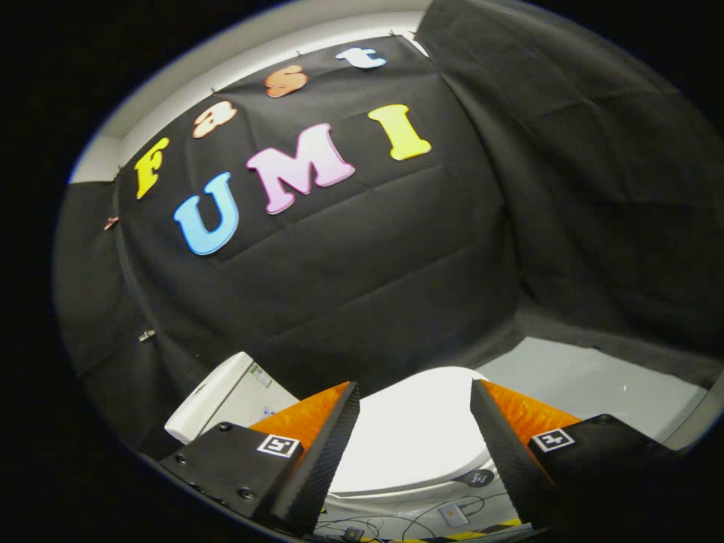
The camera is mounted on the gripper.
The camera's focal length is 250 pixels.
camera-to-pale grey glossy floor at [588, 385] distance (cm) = 45.9
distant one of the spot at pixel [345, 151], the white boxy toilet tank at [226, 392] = spot at pixel [345, 151]
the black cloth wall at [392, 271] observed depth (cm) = 88.1
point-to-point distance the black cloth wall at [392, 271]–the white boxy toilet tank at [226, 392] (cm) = 68.7
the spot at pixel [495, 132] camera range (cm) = 73.4
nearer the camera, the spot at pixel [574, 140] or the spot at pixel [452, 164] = spot at pixel [574, 140]
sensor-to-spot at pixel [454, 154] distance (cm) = 83.0
